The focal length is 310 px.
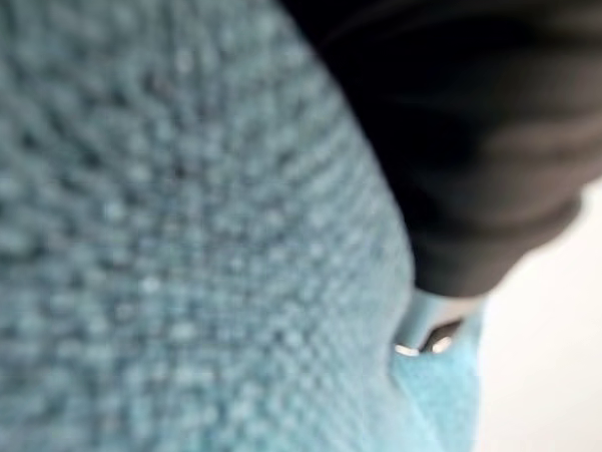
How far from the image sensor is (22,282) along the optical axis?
32 mm

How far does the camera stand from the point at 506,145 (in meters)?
0.066

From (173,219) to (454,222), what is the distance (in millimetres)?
67

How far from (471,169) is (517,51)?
2.2 centimetres

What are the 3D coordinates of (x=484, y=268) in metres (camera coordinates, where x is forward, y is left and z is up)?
(0.091, -0.054, -0.012)

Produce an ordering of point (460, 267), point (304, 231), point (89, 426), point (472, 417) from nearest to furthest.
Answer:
point (89, 426)
point (304, 231)
point (460, 267)
point (472, 417)

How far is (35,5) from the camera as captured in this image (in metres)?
0.033

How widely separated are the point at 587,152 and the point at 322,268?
3.39 inches

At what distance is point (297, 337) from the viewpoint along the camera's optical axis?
46 millimetres

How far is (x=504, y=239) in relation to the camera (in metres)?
0.111

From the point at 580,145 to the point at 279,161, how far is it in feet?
0.272

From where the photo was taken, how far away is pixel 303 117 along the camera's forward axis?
0.153 ft

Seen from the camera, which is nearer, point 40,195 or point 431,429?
point 40,195

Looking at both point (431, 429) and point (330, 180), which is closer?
point (330, 180)

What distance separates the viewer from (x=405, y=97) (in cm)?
6.3

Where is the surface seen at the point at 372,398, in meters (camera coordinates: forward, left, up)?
(0.060, -0.014, -0.035)

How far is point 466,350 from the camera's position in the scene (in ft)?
0.378

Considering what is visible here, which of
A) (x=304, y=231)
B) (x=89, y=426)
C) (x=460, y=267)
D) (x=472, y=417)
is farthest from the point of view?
(x=472, y=417)

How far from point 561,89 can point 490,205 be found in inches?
2.27

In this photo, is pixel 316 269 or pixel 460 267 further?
pixel 460 267

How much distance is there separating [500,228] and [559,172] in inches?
1.46

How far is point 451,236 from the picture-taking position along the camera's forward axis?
83 mm

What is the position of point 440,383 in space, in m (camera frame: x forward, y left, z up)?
(0.107, -0.049, -0.056)
